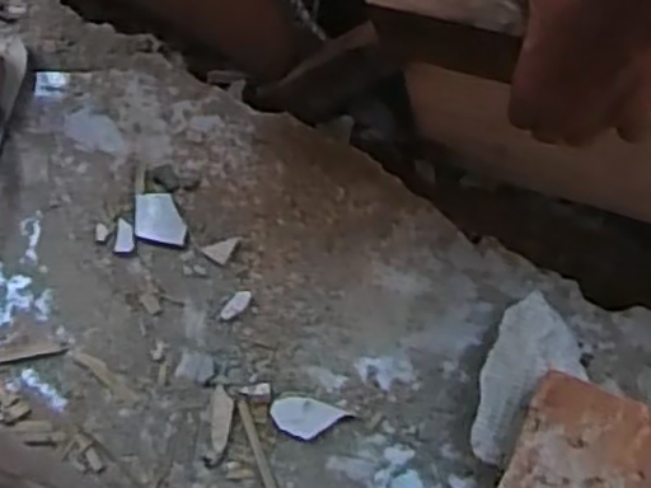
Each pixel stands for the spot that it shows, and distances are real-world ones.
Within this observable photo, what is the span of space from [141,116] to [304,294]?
0.659 feet

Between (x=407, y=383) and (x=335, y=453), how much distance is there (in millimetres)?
73

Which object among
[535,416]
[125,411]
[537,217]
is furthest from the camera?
[537,217]

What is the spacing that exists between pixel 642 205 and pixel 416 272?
175 mm

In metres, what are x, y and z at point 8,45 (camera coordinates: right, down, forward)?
(-0.267, -0.167, 0.720)

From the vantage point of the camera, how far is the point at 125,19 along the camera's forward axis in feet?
2.593

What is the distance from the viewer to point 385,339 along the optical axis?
66.2 centimetres

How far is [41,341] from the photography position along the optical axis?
2.094ft

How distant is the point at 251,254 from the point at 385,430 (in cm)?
16.4

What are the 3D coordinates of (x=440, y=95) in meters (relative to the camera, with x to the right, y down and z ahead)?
(0.085, -0.109, 0.643)

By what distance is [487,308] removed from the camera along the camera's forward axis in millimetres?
678

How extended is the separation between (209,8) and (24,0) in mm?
170

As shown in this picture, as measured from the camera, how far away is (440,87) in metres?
0.633

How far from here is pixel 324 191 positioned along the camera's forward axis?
699mm

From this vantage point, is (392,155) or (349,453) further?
(392,155)

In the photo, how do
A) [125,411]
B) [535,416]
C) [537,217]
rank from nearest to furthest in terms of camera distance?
[535,416] → [125,411] → [537,217]

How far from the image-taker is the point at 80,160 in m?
0.691

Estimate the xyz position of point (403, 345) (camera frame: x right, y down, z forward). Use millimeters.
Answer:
(58, 75, 662)

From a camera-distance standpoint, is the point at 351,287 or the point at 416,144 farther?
the point at 416,144

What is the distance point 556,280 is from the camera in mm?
687

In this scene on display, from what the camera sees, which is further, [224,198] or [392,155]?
[392,155]

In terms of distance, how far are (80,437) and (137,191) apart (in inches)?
7.48

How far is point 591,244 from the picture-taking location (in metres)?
0.743
